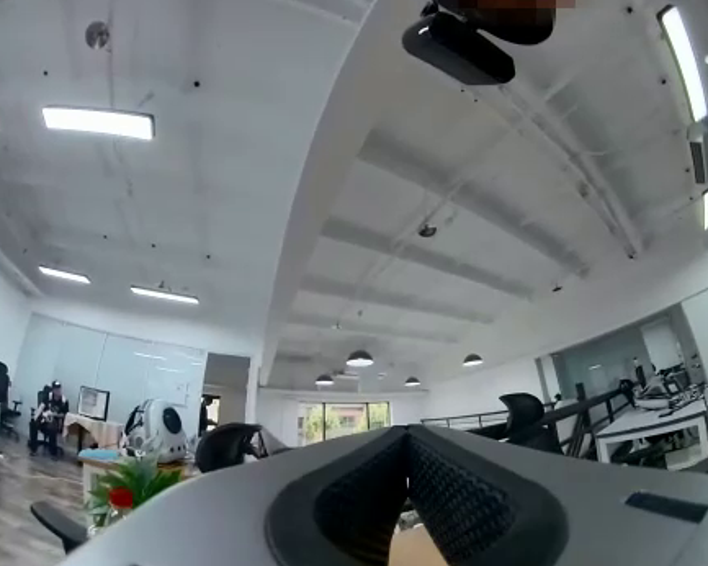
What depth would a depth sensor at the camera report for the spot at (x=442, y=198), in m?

2.85 m.

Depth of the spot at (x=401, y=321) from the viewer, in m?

5.96 m.

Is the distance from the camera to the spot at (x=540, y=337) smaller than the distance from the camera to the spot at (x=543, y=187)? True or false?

False.

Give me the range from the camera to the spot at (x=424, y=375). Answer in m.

7.22 m.

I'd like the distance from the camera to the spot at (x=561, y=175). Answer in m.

2.09 m.

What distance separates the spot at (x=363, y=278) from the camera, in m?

4.72 m.

